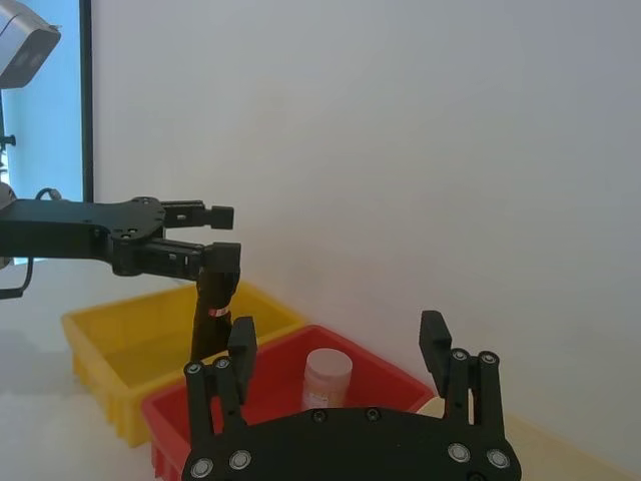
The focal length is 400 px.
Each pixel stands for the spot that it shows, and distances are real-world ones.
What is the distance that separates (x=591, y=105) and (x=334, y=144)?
26.1 cm

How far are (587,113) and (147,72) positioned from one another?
26.54 inches

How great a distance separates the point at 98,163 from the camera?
0.874m

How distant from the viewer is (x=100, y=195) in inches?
35.50

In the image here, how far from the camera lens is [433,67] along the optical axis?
388 mm

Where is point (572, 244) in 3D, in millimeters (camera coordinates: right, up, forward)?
(216, -3, 337)

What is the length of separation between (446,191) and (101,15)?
2.508 feet

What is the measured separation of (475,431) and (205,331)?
0.416m

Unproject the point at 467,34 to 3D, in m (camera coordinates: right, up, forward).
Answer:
(0.135, 0.192, 0.363)

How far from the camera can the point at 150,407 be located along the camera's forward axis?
13.41 inches

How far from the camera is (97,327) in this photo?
1.560ft

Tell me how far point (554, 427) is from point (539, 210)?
211mm

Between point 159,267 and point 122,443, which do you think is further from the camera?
point 122,443

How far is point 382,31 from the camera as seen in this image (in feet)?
1.364

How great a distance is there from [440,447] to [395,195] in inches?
14.16

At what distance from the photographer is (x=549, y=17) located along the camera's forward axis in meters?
0.321

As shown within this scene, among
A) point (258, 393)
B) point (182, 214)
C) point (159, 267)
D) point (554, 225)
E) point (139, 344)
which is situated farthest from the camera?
point (139, 344)

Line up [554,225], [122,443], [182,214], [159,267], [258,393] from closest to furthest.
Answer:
[159,267]
[182,214]
[554,225]
[122,443]
[258,393]

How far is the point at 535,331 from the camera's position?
37.2 cm

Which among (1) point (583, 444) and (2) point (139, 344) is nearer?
(1) point (583, 444)

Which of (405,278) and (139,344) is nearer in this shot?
(405,278)

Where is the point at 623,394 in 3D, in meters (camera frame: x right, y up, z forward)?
(0.258, -0.132, 0.334)

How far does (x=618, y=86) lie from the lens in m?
0.299
